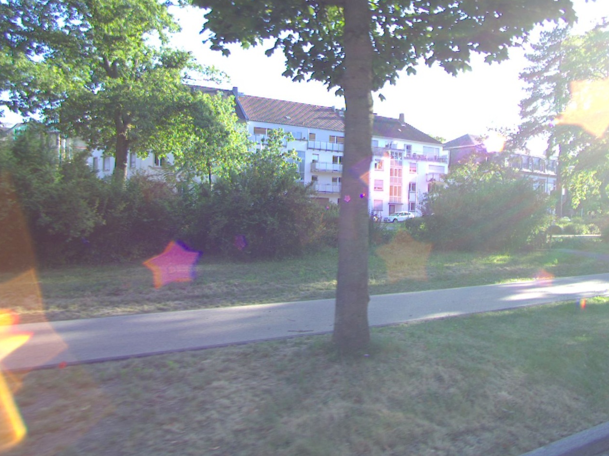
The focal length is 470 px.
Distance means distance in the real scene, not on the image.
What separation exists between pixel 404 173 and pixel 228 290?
64.5 metres

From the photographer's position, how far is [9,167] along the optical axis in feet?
24.7

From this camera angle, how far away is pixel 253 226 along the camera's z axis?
10.3 m

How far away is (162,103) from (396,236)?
18.3 metres

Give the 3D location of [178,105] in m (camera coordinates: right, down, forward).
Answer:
(-8.01, -7.52, 29.82)

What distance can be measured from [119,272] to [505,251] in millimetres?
10662

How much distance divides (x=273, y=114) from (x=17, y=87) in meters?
38.3

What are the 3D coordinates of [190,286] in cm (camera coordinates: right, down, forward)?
(-181, 89, 752)

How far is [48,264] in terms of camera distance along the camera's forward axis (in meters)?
8.34

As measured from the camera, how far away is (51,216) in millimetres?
7851

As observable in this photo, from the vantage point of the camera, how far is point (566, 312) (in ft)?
21.4

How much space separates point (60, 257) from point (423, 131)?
236 ft

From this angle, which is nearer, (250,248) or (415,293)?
(415,293)

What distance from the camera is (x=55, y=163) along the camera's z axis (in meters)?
8.72

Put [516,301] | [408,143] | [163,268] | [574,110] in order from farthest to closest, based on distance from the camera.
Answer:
[408,143] > [574,110] > [163,268] > [516,301]

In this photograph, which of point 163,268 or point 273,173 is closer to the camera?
point 163,268

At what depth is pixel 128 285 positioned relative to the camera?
290 inches

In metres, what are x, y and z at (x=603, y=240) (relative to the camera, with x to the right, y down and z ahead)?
(11.30, 0.45, 17.87)

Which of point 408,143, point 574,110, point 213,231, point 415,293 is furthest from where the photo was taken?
point 408,143

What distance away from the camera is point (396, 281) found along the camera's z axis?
8914 mm

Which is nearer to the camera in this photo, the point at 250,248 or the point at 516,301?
the point at 516,301

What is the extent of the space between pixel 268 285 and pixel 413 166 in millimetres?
61723

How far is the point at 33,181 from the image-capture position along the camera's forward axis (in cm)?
778
